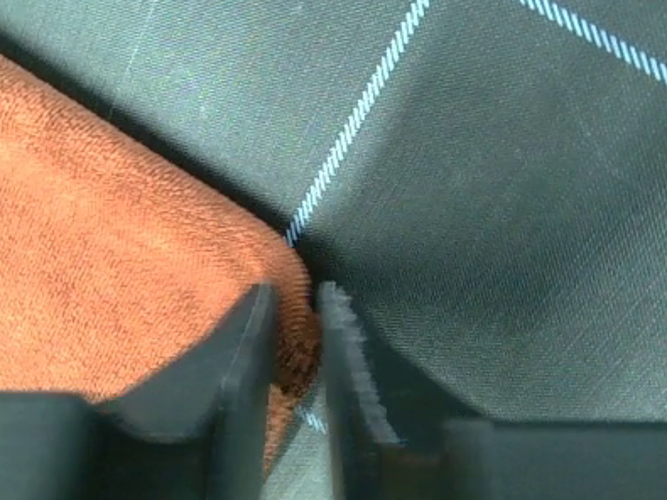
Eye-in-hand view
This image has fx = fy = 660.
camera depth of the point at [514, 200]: 0.137m.
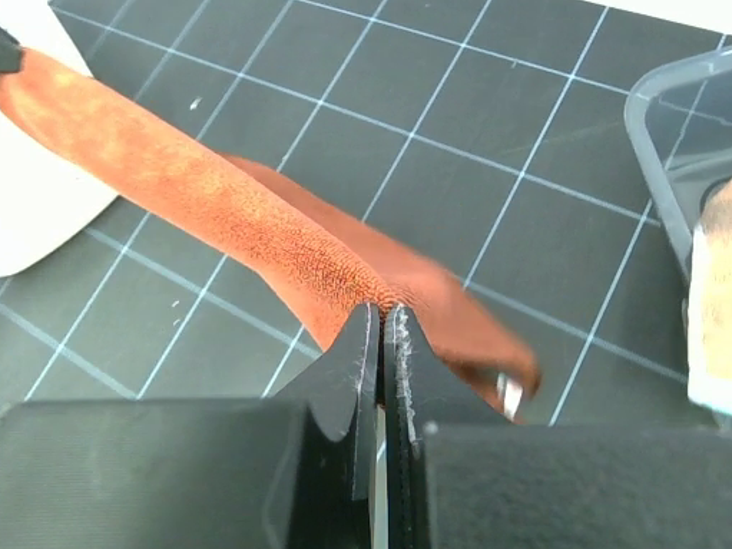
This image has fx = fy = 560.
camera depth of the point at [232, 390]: 0.484m.
